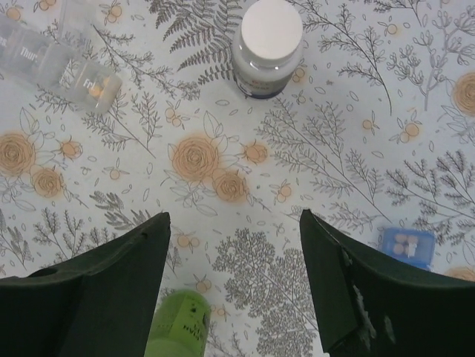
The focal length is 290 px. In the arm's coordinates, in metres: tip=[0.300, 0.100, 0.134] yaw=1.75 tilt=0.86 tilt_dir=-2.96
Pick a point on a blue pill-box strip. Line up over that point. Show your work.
Blue pill-box strip: pixel (410, 245)
Spot straight below the gripper: (236, 200)
Gap right in the picture ~ 0.151 m
Gap up in the picture ~ -0.037 m
Picture right, in the arm's axes = (cos(yaw), sin(yaw)) = (cos(1.75), sin(1.75)) = (-0.178, 0.984)
Picture up, in the arm's axes = (-sin(yaw), cos(yaw)) = (-0.984, -0.178)
Move = gap right * picture right + gap up * picture up = 0.151 * (-0.178, 0.984) + (-0.037) * (-0.984, -0.178) = (0.010, 0.155) m
New position = tip + move = (0.300, 0.100) + (0.010, 0.155) = (0.310, 0.255) m
Length of the move = sqrt(0.010**2 + 0.155**2) = 0.155 m
Lined up already (within 0.02 m)? 0.155 >= 0.02, so no
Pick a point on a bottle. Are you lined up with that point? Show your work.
Bottle: pixel (268, 47)
Spot straight below the gripper: (236, 200)
Gap right in the picture ~ 0.020 m
Gap up in the picture ~ 0.101 m
Picture right, in the arm's axes = (cos(yaw), sin(yaw)) = (cos(1.75), sin(1.75)) = (-0.178, 0.984)
Picture up, in the arm's axes = (-sin(yaw), cos(yaw)) = (-0.984, -0.178)
Move = gap right * picture right + gap up * picture up = 0.020 * (-0.178, 0.984) + 0.101 * (-0.984, -0.178) = (-0.103, 0.002) m
New position = tip + move = (0.300, 0.100) + (-0.103, 0.002) = (0.197, 0.102) m
Length of the move = sqrt((-0.103)**2 + 0.002**2) = 0.103 m
Lined up (within 0.02 m)? 0.103 >= 0.02, so no
